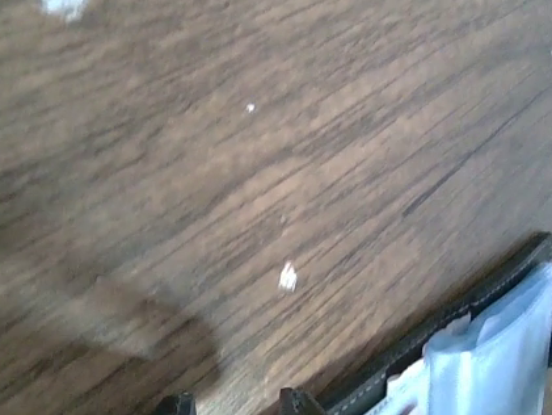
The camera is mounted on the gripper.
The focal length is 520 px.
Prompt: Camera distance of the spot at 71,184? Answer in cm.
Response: about 7.3 cm

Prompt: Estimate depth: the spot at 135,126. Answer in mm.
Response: about 78 mm

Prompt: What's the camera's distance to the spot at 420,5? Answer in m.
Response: about 0.119 m

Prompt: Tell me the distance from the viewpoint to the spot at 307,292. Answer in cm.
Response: about 11.2 cm

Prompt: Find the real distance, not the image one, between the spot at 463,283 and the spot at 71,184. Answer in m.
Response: about 0.124 m

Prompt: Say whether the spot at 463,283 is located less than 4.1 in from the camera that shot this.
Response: no

